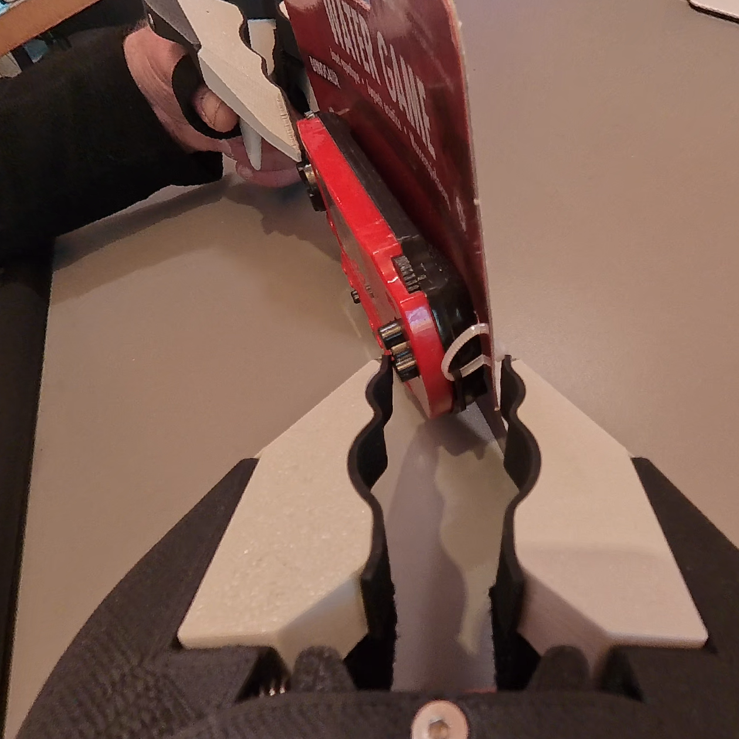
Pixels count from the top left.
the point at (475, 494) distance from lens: 7 in.
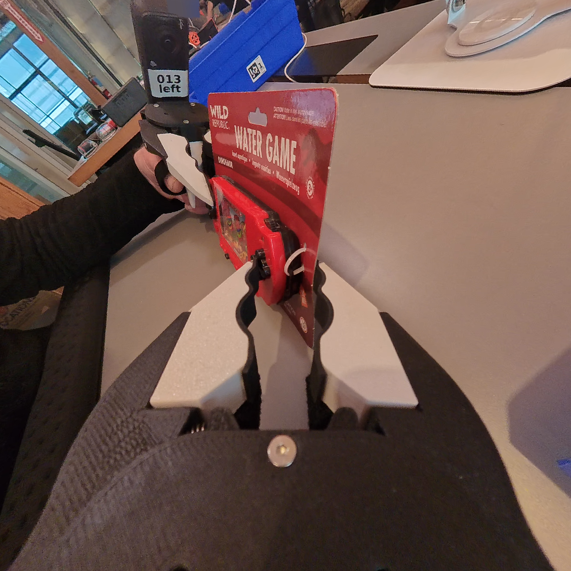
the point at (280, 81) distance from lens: 22 in.
